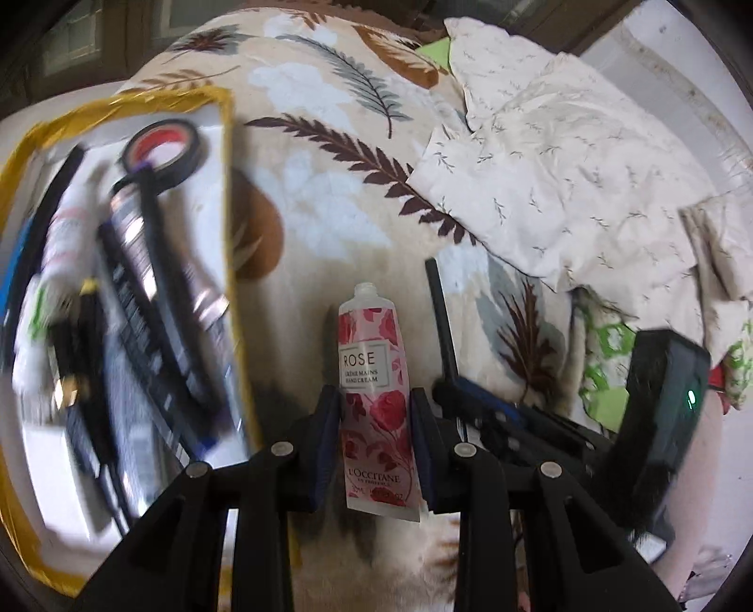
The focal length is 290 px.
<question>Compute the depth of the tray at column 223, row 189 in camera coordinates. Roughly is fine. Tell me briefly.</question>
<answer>About 12cm from the camera.</answer>
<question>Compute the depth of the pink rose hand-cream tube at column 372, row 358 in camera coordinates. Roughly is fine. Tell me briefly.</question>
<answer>About 11cm from the camera.</answer>
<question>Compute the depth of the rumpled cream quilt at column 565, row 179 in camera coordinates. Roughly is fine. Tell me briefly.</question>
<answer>About 22cm from the camera.</answer>
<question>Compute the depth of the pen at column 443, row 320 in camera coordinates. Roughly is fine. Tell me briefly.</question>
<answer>About 20cm from the camera.</answer>
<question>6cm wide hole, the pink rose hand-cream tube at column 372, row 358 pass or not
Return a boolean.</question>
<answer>True</answer>
